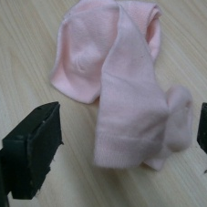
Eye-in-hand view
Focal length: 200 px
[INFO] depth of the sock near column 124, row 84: 11.3 cm.
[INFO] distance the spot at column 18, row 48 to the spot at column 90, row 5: 8.6 cm.
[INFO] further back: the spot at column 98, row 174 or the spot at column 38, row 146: The spot at column 98, row 174.
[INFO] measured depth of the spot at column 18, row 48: 18.6 cm.
